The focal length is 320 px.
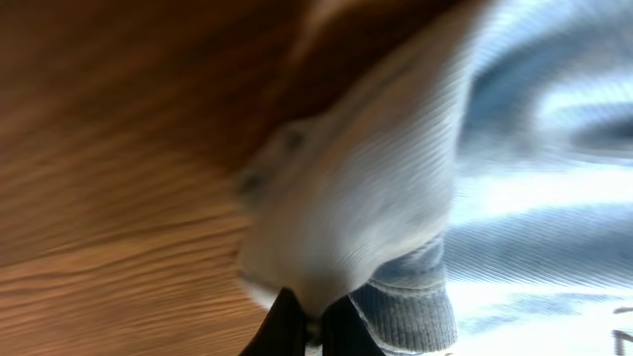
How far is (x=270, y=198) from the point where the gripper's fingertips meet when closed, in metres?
0.035

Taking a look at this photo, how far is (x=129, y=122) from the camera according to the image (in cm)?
9.2

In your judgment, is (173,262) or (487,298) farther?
(487,298)

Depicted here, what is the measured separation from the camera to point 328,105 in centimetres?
9.6

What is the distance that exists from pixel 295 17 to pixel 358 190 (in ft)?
0.171

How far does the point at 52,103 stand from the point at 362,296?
4.86 inches

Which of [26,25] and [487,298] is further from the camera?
[487,298]

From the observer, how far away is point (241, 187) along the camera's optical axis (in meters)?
0.111

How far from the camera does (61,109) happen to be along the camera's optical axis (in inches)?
3.43

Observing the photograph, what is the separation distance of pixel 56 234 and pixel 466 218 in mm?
156

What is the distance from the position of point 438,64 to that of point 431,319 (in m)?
0.114

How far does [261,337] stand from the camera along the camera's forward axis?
0.061 m

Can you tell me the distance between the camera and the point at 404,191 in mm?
106

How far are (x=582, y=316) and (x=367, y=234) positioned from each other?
153 millimetres

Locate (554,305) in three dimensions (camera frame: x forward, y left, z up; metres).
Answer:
(0.169, -0.126, -0.067)

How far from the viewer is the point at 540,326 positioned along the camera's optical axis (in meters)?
0.180

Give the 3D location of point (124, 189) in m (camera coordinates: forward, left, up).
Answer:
(0.105, 0.064, -0.003)

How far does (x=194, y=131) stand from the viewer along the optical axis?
0.096 metres

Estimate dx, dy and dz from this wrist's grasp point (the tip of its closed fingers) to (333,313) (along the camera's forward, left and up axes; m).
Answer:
(-0.025, -0.004, 0.004)

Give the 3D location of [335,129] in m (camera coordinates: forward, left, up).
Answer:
(0.098, -0.005, 0.015)

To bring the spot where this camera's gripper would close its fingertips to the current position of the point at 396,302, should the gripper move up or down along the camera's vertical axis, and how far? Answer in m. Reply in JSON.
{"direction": "down", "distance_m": 0.019}

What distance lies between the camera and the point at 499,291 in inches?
6.19

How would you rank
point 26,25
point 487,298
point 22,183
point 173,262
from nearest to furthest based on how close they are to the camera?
point 26,25, point 22,183, point 173,262, point 487,298

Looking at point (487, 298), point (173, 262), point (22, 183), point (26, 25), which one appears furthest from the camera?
point (487, 298)

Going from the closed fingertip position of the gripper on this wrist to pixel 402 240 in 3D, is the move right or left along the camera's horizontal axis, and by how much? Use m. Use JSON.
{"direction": "right", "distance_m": 0.033}

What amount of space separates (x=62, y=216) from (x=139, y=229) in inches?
0.96
